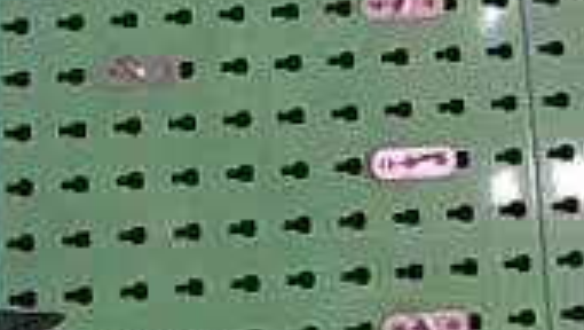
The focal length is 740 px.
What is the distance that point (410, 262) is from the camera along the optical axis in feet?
2.442

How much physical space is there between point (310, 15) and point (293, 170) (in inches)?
6.37

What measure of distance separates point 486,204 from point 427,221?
0.063m

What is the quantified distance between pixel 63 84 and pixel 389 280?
1.265 ft

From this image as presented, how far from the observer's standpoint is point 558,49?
77.5 centimetres

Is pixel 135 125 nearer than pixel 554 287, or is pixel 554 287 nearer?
pixel 554 287

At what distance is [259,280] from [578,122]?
36.6cm

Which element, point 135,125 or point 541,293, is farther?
point 135,125

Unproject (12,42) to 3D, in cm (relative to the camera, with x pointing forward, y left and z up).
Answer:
(78.7, 28.1, 12.5)

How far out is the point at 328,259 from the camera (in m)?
0.753

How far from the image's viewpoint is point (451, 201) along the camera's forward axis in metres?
0.746

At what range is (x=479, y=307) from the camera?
73.9 centimetres

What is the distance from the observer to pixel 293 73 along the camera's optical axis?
2.507 feet

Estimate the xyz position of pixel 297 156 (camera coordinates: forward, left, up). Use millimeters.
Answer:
(760, -8, 9)

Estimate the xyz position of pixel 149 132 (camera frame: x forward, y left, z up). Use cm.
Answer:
(77.2, 14.1, 3.4)

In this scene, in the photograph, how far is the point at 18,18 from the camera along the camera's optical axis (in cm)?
78.8

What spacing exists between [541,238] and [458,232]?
0.086 metres

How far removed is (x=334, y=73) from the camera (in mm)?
761

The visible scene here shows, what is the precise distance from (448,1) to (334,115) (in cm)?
17.3

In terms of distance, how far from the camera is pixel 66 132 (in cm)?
79.9
